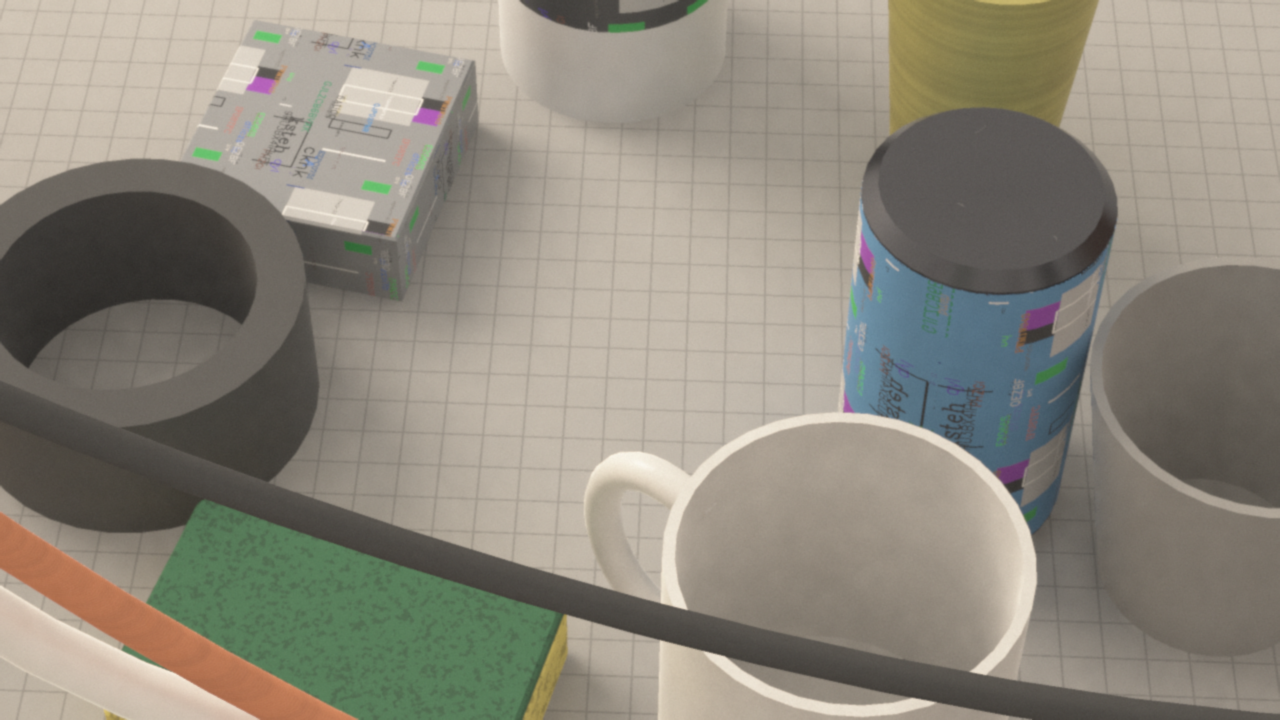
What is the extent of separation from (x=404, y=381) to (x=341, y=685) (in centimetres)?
13.1

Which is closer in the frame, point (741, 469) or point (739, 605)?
point (741, 469)

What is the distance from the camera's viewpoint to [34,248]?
0.765m

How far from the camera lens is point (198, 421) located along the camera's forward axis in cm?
72.0

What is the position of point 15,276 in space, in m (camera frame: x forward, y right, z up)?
(0.762, -0.182, 0.024)

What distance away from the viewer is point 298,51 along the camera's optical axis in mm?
836

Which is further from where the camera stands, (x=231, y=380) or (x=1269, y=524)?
(x=231, y=380)

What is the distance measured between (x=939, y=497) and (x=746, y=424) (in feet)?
0.412

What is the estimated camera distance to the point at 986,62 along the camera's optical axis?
751 millimetres

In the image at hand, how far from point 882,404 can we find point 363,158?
197mm

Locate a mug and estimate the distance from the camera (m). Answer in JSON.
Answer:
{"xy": [826, 562], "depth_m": 0.695}

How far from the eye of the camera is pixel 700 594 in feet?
2.218

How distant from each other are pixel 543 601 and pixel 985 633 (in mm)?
301

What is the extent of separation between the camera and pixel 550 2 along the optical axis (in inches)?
32.43

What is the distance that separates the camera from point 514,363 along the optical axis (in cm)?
79.0

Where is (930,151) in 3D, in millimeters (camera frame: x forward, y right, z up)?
(678, 75, 54)

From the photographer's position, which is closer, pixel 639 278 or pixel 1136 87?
pixel 639 278

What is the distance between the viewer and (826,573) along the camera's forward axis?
0.699 meters

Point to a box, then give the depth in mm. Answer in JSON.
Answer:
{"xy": [343, 146], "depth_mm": 808}
